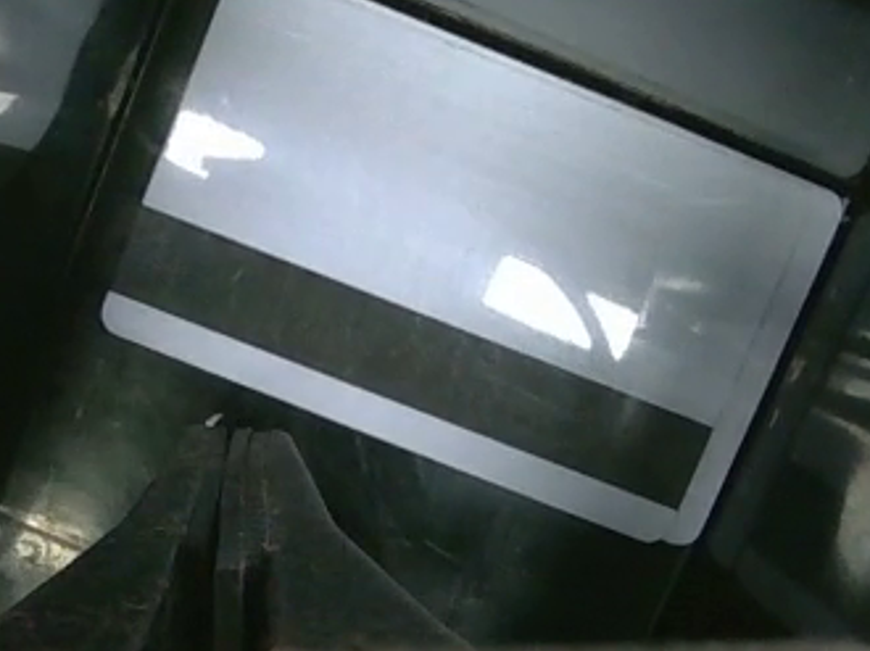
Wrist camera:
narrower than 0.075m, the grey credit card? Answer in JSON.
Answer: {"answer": true}
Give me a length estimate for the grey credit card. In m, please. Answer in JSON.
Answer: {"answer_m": 0.091}
